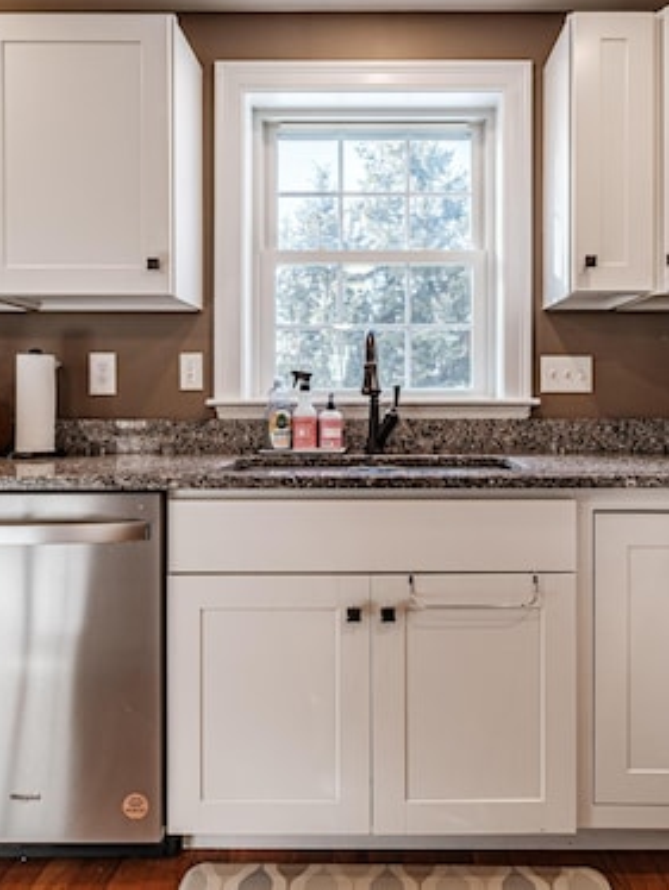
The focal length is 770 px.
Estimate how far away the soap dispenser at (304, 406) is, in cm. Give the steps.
Edge pixels: (306, 371), (304, 451)
Real size: about 24.0 cm
Size in the image = sqrt((306 - 304)^2 + (451 - 371)^2) = 80 px
Depth = focal length * real size / size in the image = 770 * 24.0 / 80 = 231.0 cm
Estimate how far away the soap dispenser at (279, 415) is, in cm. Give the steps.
Edge pixels: (281, 380), (278, 450)
Real size: about 20.9 cm
Size in the image = sqrt((281 - 278)^2 + (450 - 380)^2) = 70 px
Depth = focal length * real size / size in the image = 770 * 20.9 / 70 = 229.9 cm
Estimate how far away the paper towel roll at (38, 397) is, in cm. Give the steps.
Edge pixels: (36, 349), (35, 455)
Real size: about 31.0 cm
Size in the image = sqrt((36 - 35)^2 + (455 - 349)^2) = 106 px
Depth = focal length * real size / size in the image = 770 * 31.0 / 106 = 225.2 cm
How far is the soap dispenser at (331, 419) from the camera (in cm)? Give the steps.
Edge pixels: (331, 392), (331, 452)
Real size: about 17.7 cm
Size in the image = 452 - 392 = 60 px
Depth = focal length * real size / size in the image = 770 * 17.7 / 60 = 227.2 cm
